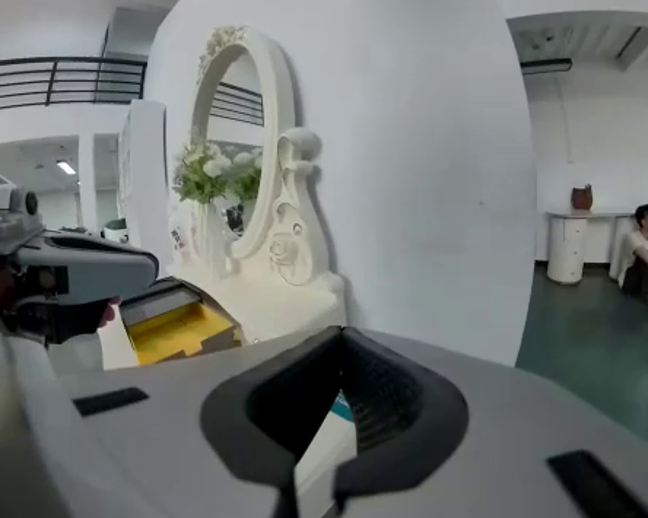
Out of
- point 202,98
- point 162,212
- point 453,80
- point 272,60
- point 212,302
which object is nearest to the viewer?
point 453,80

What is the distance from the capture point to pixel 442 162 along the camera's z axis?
26.6 cm

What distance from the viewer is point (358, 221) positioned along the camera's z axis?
389 mm

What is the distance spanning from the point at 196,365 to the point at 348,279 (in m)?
0.382

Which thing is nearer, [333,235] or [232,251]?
[333,235]

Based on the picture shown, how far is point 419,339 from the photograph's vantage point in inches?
14.51

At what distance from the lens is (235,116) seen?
574 millimetres

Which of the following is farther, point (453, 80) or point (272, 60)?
point (272, 60)

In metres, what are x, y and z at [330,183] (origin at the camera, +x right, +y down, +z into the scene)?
(0.011, -0.146, 0.408)

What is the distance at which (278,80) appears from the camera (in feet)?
1.169

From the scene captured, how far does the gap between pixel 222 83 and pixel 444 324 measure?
0.919 meters

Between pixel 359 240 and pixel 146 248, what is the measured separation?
160.9 centimetres

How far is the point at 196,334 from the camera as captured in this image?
1.567 ft

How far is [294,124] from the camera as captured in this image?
39.5 centimetres

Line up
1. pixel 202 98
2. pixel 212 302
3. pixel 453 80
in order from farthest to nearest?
pixel 202 98
pixel 212 302
pixel 453 80

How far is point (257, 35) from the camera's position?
351 mm

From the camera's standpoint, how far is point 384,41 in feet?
0.824

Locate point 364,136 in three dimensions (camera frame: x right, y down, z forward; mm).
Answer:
(67, -209, 334)

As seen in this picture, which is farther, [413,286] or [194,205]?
[194,205]

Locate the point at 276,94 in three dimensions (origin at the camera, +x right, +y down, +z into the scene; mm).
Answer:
(-101, -320, 358)

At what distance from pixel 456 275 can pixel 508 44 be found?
34.7 cm

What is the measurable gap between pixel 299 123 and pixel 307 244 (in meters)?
0.262

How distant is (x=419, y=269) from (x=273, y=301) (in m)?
0.283
